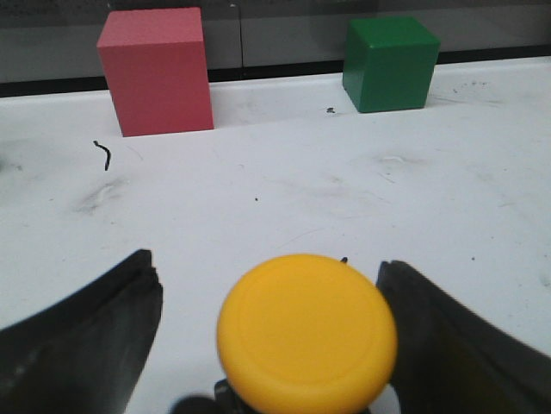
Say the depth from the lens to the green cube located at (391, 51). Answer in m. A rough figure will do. 0.27 meters, roughly.
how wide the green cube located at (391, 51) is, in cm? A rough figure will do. Maybe 6 centimeters.
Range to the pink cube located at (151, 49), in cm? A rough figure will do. Around 24 centimeters.
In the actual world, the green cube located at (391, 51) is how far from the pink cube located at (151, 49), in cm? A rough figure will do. Somewhere around 15 centimeters.
